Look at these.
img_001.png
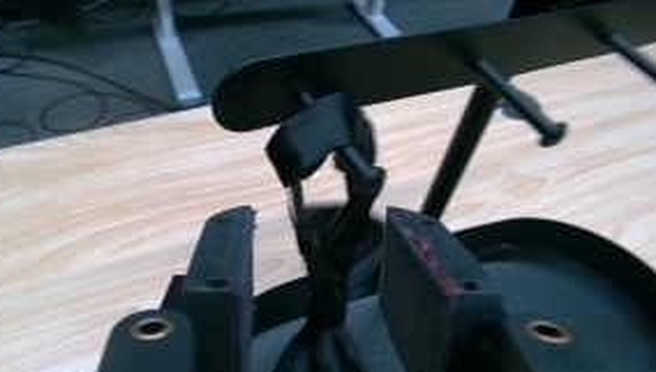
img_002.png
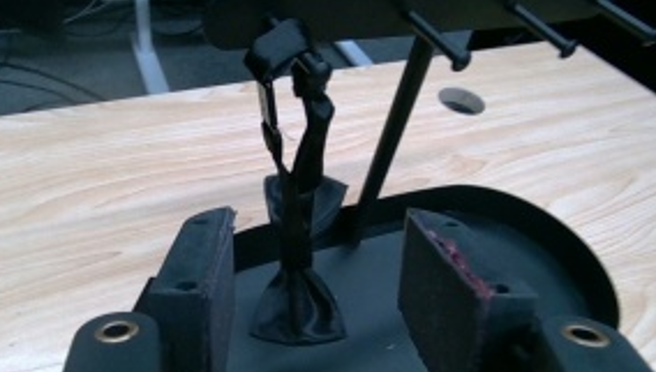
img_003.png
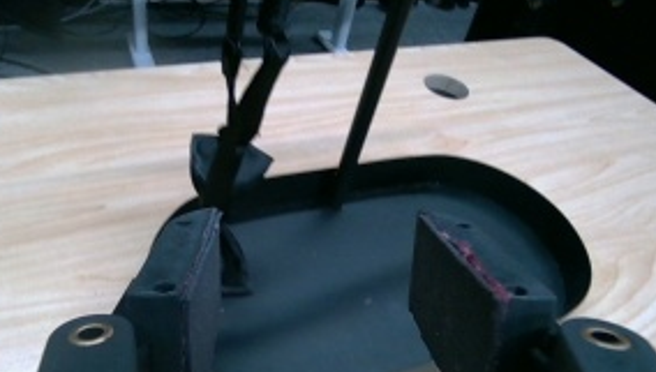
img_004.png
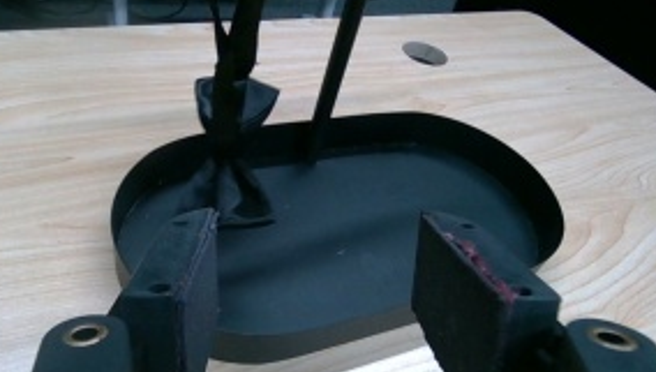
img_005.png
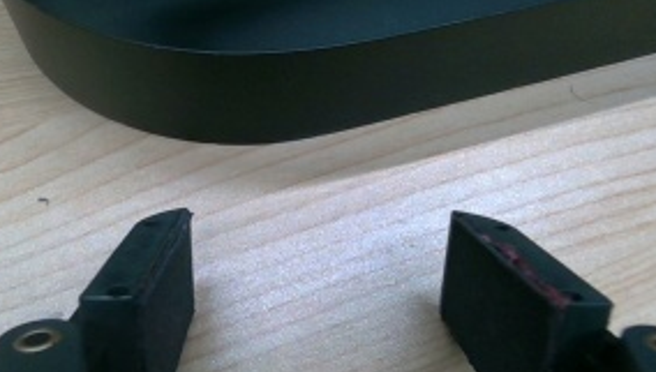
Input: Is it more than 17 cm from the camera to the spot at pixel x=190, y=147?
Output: Nope.
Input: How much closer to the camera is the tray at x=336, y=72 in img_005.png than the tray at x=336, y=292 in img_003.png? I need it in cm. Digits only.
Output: 20.5
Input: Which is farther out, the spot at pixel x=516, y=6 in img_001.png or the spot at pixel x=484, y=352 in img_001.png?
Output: spot at pixel x=516, y=6 in img_001.png
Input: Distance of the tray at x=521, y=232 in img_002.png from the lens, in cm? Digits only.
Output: 40.8
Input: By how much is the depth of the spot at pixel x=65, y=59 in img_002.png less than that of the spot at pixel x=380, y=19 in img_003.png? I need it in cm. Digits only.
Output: 69.1
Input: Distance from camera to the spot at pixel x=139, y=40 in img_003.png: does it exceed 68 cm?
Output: Yep.
